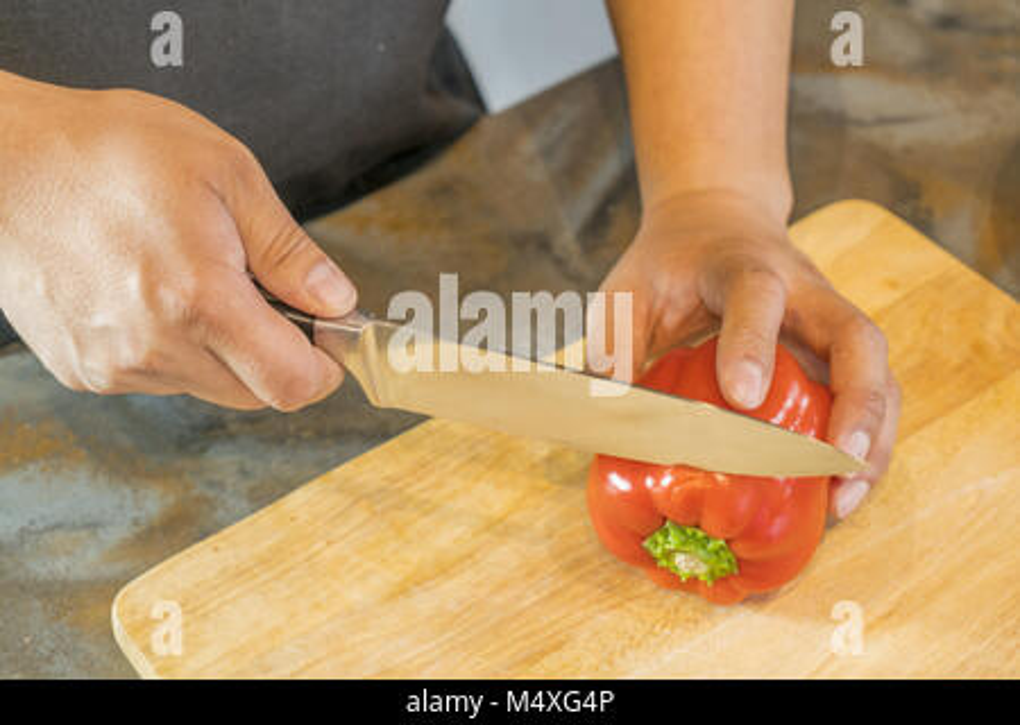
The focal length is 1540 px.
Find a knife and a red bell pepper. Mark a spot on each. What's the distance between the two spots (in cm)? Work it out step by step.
Knife: pixel (565, 404), depth ≈ 56.4 cm
Red bell pepper: pixel (715, 506), depth ≈ 56.8 cm
Difference in the image plane ≈ 6.7 cm
Depth difference = 56.8 - 56.4 = 0.4 cm
Total distance = √(difference in the image plane² + depth difference²) = √(6.7² + 0.4²) = 6.7 cm
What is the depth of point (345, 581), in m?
0.605
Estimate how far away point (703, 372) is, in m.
0.592
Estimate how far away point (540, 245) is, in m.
0.717
